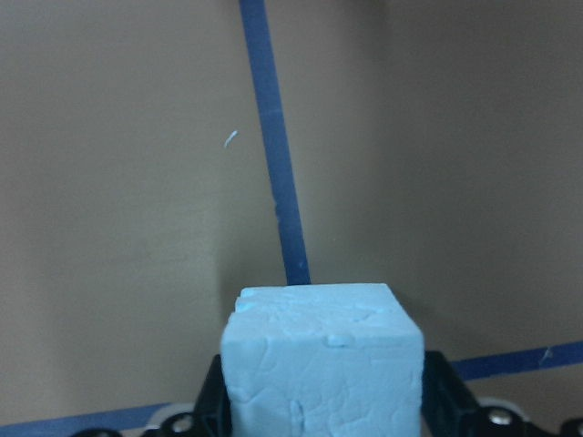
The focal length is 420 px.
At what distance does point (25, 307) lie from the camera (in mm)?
184

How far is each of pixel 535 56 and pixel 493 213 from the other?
65 millimetres

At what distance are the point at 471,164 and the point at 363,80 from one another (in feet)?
0.19

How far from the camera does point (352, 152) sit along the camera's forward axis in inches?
6.89

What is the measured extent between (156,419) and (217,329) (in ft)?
0.17

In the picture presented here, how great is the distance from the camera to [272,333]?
0.12 metres

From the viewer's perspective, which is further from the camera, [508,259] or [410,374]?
[508,259]

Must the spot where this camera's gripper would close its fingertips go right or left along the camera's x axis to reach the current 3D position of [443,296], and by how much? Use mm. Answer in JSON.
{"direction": "right", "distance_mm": 52}

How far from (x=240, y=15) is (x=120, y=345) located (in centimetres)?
14.9

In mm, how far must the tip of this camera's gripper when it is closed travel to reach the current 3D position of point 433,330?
54

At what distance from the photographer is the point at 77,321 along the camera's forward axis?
18.5cm

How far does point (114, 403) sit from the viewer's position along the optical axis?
0.620 ft

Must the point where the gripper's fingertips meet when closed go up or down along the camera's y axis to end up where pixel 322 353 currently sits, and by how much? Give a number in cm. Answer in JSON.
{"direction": "up", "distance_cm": 1.9}

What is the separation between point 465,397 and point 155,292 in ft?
0.42

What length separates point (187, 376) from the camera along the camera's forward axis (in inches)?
7.36

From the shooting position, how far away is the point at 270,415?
4.89 inches

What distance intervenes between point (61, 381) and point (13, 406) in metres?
0.03

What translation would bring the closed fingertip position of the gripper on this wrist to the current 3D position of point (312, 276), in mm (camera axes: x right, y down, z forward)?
(-4, -33, 21)

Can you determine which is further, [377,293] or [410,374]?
[377,293]

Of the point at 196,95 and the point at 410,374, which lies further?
the point at 196,95

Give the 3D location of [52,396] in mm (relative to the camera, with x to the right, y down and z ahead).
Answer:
(-108, 79, 189)

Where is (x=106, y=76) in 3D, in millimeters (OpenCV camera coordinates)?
(-77, -59, 173)

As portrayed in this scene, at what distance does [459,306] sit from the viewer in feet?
0.60

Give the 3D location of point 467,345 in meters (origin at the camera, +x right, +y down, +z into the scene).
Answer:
(0.076, 0.055, 0.184)

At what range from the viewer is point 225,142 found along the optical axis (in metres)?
0.17
